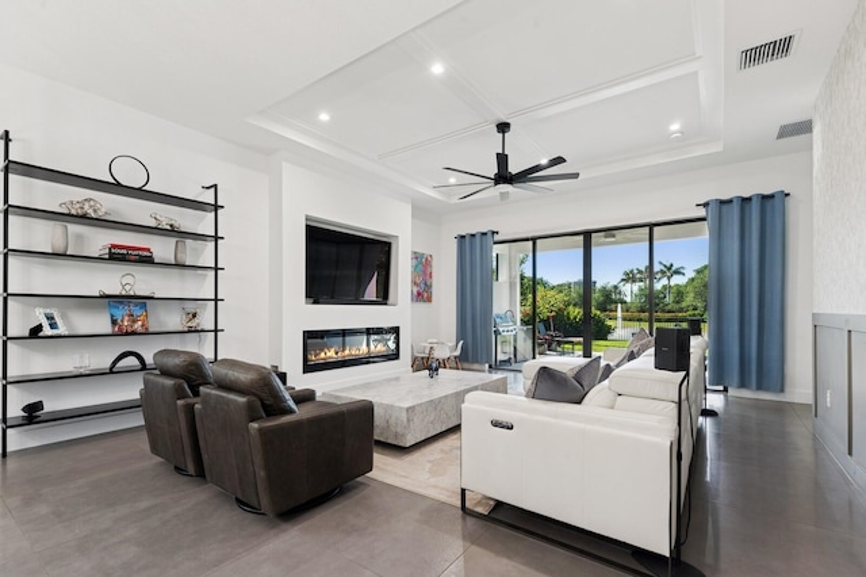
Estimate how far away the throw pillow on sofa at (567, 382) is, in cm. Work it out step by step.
Edge pixels: (526, 391), (599, 379)
Actual size ≈ 38.9 cm
Apparent size = √((599 − 526)² + (391 − 379)²) = 74 px
Focal length ≈ 410 px
Distance from the camera = focal length × actual size / apparent size = 410 × 38.9 / 74 = 215.5 cm
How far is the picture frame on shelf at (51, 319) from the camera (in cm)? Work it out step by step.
Edge pixels: (35, 309), (68, 332)
Actual size ≈ 33.4 cm
Apparent size = √((68 − 35)² + (332 − 309)²) = 40 px
Distance from the camera = focal length × actual size / apparent size = 410 × 33.4 / 40 = 342.4 cm
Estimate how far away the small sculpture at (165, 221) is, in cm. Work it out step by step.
Edge pixels: (150, 217), (181, 227)
Actual size ≈ 32.6 cm
Apparent size = √((181 − 150)² + (227 − 217)²) = 33 px
Distance from the camera = focal length × actual size / apparent size = 410 × 32.6 / 33 = 405.0 cm
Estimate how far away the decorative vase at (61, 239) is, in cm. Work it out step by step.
Edge pixels: (60, 223), (60, 254)
Actual size ≈ 25.2 cm
Apparent size = 254 − 223 = 31 px
Distance from the camera = focal length × actual size / apparent size = 410 × 25.2 / 31 = 333.3 cm
